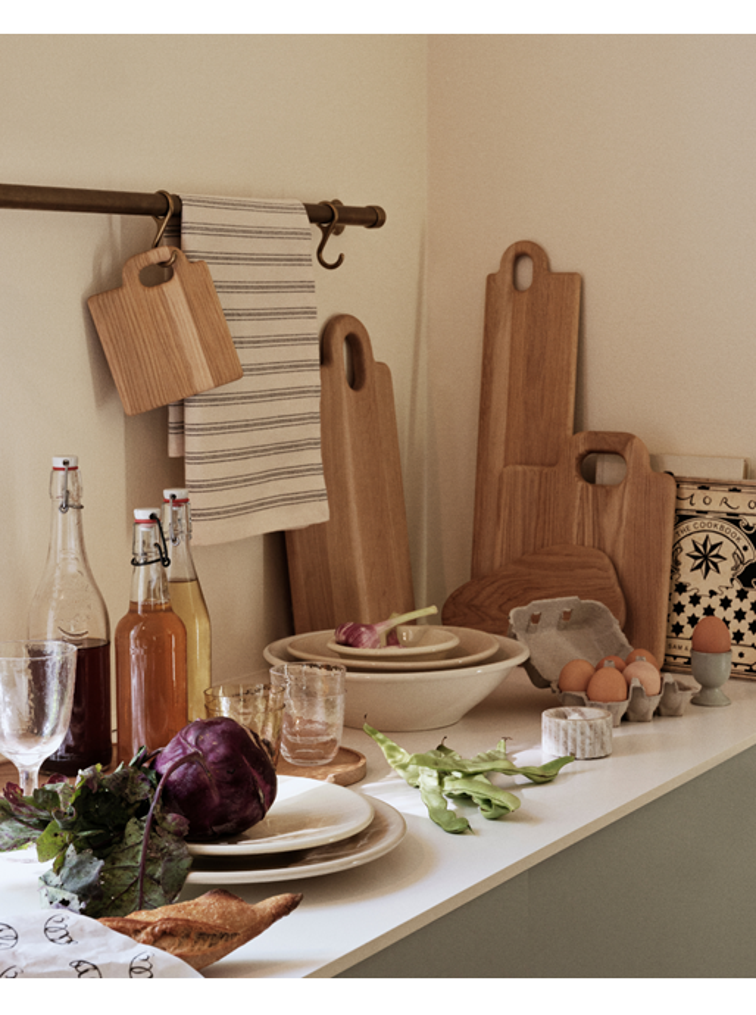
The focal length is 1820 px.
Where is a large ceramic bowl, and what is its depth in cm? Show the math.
Position in the image: (419, 689)
Edge pixels: (269, 662), (525, 656)
Span in the image = √((525 − 269)² + (662 − 656)²) = 256 px
Physical span ≈ 28.4 cm
Depth = focal length × physical span ÷ span in the image = 1820 × 28.4 ÷ 256 = 201.9 cm
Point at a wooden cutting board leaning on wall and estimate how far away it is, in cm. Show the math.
Position in the image: (522, 381)
Edge pixels: (487, 572), (543, 252)
Span in the image = √((543 − 487)² + (572 − 252)²) = 325 px
Physical span ≈ 43.0 cm
Depth = focal length × physical span ÷ span in the image = 1820 × 43.0 ÷ 325 = 240.8 cm
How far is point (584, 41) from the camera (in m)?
2.349
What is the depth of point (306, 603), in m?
2.300
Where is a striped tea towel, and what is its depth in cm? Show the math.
Position in the image: (275, 383)
Edge pixels: (255, 200), (255, 533)
Span in the image = 533 − 200 = 333 px
Physical span ≈ 39.1 cm
Depth = focal length × physical span ÷ span in the image = 1820 × 39.1 ÷ 333 = 213.7 cm
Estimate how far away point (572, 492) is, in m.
2.355
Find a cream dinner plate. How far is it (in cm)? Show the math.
Position in the image: (305, 859)
Edge pixels: (187, 883), (405, 833)
Span in the image = √((405 − 187)² + (883 − 833)²) = 224 px
Physical span ≈ 20.1 cm
Depth = focal length × physical span ÷ span in the image = 1820 × 20.1 ÷ 224 = 163.3 cm
